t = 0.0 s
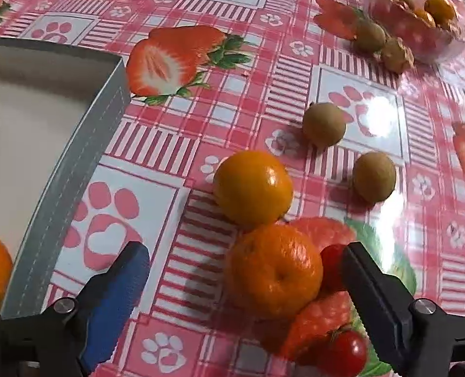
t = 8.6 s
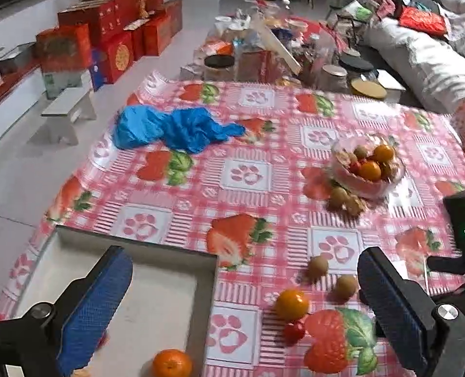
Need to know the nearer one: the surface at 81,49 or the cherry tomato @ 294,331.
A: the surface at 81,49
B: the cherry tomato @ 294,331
B: the cherry tomato @ 294,331

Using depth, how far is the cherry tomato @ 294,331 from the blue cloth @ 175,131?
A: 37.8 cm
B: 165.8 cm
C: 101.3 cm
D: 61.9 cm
A: 37.8 cm

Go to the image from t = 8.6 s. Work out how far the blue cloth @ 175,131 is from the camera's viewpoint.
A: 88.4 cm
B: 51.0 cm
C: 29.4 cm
B: 51.0 cm

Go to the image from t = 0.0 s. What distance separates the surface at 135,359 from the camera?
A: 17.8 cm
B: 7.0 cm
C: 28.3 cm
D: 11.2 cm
D: 11.2 cm

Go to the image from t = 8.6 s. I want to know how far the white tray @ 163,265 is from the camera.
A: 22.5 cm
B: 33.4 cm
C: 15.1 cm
B: 33.4 cm

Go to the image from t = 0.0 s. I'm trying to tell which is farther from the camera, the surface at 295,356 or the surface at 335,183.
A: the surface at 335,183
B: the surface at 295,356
A: the surface at 335,183

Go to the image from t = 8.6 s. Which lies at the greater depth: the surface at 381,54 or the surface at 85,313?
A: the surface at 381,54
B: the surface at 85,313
A: the surface at 381,54

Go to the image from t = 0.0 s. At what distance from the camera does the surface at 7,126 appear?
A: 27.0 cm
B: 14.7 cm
B: 14.7 cm

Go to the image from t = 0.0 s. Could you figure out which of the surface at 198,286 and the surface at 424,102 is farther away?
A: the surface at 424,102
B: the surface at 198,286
A: the surface at 424,102

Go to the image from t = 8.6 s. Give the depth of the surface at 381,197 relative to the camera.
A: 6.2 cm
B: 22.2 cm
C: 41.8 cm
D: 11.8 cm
C: 41.8 cm

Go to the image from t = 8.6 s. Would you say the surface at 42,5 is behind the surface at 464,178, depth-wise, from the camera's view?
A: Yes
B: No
A: Yes

